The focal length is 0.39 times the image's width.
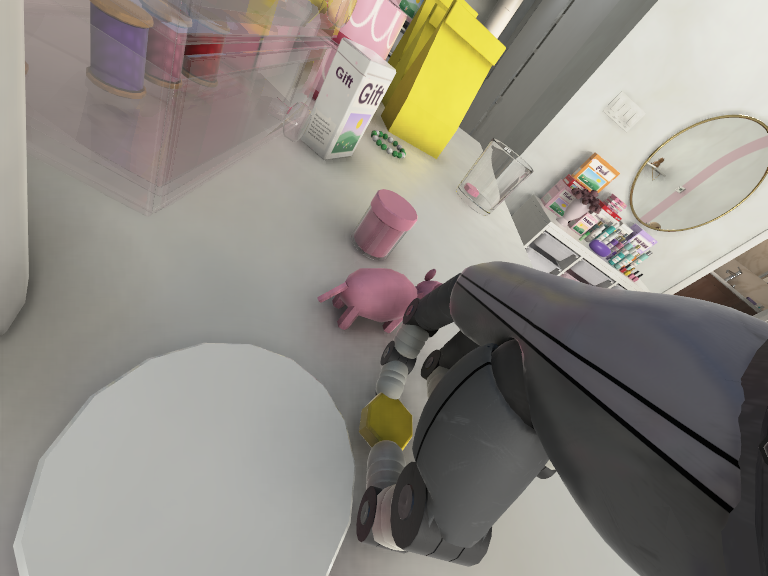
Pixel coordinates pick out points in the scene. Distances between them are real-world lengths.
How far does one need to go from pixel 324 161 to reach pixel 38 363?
27.8cm

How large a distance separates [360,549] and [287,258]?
0.513ft

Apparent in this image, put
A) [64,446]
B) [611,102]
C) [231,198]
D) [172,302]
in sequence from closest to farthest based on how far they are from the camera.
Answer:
[64,446], [172,302], [231,198], [611,102]

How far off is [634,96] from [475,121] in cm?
199.5

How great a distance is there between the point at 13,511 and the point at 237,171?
0.699 ft

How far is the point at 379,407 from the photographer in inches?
5.85

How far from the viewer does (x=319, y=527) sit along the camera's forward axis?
79mm

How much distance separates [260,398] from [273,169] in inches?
8.95

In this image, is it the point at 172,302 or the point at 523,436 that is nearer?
the point at 523,436

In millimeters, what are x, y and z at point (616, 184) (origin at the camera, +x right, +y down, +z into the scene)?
(1523, -678, 2095)

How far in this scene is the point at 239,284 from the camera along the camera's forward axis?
174mm

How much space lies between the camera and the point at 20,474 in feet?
0.30

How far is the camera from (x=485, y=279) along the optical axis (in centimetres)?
10.2

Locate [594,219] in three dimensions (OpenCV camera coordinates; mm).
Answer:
(1320, -430, 2006)

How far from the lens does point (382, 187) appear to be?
370mm

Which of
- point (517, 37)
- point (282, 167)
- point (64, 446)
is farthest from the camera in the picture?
point (517, 37)

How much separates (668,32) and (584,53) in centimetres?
44.2

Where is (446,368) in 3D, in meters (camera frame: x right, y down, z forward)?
(0.029, 0.038, 0.149)

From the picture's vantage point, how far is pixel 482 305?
96 millimetres

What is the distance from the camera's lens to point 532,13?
148.41 inches

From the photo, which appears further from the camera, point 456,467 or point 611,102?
point 611,102

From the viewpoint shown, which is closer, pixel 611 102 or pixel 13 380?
pixel 13 380

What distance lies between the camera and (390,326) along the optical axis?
20.8 centimetres
